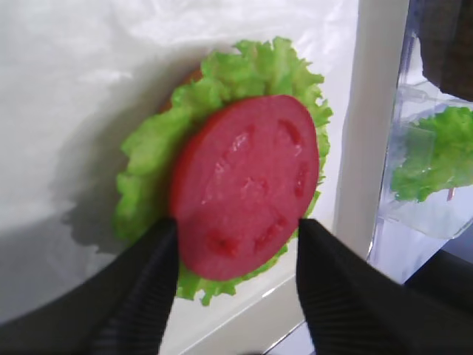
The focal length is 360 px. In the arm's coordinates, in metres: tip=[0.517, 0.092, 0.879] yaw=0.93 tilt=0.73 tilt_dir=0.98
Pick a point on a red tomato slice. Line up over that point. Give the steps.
Red tomato slice: at (245, 177)
Going straight down, the gripper lands at: (202, 221)
Gap right in the picture ≈ 0.022 m
Gap up in the picture ≈ 0.011 m
Picture right, in the arm's axes = (cos(yaw), sin(yaw)) = (cos(0.93), sin(0.93)) = (0.598, 0.802)
Picture up, in the arm's axes = (-sin(yaw), cos(yaw)) = (-0.802, 0.598)
Move = gap right · picture right + gap up · picture up = 0.022 · (0.598, 0.802) + 0.011 · (-0.802, 0.598) = (0.004, 0.024) m
New position = tip + move = (0.517, 0.092) + (0.004, 0.024) = (0.521, 0.116) m
Distance to move = √(0.004² + 0.024²) = 0.024 m
Lined up to begin with (within 0.02 m)? 0.024 ≥ 0.02, so no
